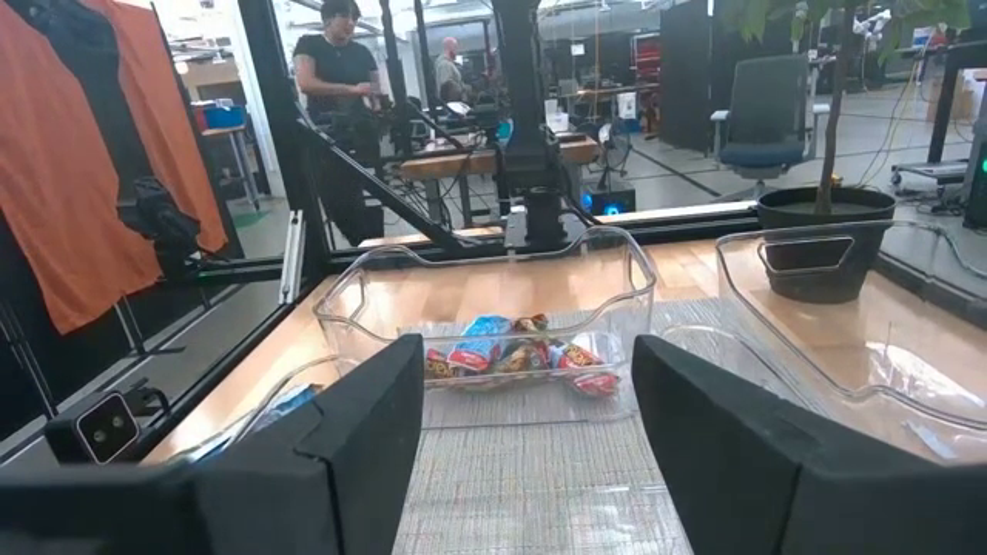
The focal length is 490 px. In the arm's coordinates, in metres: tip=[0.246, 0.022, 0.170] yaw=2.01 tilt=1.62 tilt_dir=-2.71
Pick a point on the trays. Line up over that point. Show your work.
Trays: pixel (531, 384)
Going straight down, the gripper lands: below the picture
Gap right in the picture ~ 0.005 m
Gap up in the picture ~ 0.271 m
Picture right, in the arm's axes = (cos(yaw), sin(yaw)) = (cos(2.01), sin(2.01)) = (-0.425, 0.905)
Picture up, in the arm's axes = (-sin(yaw), cos(yaw)) = (-0.905, -0.425)
Move = gap right * picture right + gap up * picture up = 0.005 * (-0.425, 0.905) + 0.271 * (-0.905, -0.425) = (-0.247, -0.111) m
Target = tip + move = (0.246, 0.022) + (-0.247, -0.111) = (-0.001, -0.089) m
Distance to move = sqrt((-0.247)**2 + (-0.111)**2) = 0.271 m
Lined up before the move (within 0.02 m)? 0.271 >= 0.02, so no
